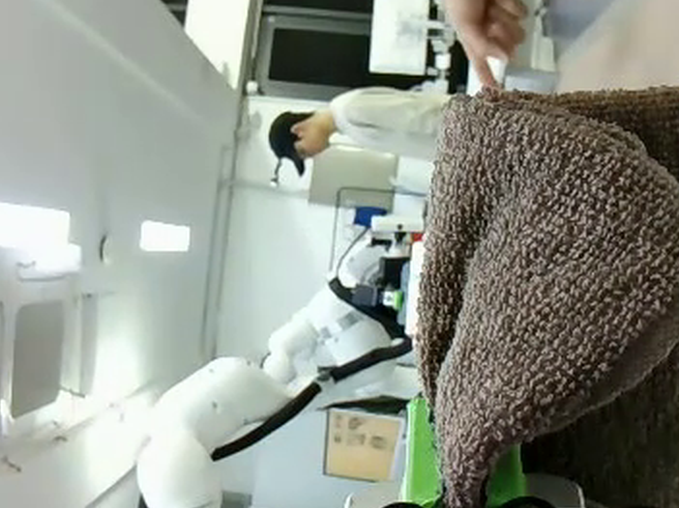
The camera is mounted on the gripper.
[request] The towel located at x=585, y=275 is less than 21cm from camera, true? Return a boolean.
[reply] True
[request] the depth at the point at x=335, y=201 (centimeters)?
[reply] Roughly 567cm.
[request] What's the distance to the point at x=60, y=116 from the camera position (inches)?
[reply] Roughly 119in.
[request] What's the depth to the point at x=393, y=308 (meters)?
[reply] Roughly 1.01m.
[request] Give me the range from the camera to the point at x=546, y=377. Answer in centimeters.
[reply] Roughly 11cm.
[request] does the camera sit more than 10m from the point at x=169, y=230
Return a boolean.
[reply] False
